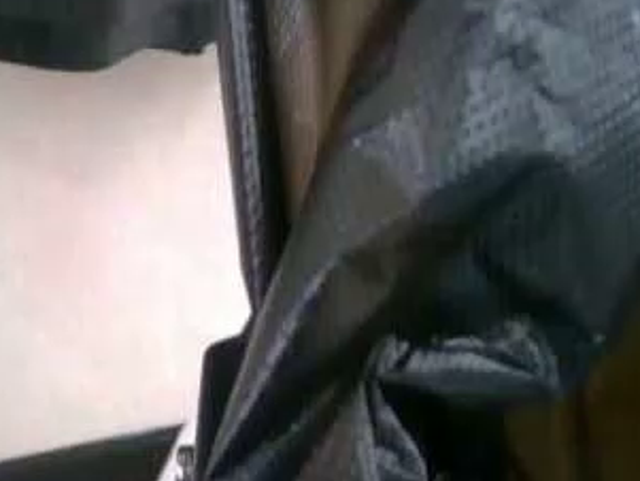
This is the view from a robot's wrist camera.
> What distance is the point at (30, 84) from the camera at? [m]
It's roughly 0.402m from the lens.
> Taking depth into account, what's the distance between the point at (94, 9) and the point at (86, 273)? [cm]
roughly 22.4cm
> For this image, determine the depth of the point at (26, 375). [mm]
I'd say 497mm.
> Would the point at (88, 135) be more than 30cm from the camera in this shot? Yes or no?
yes
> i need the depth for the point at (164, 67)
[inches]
It's roughly 17.6in from the lens.
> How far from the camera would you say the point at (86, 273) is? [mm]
Roughly 484mm.
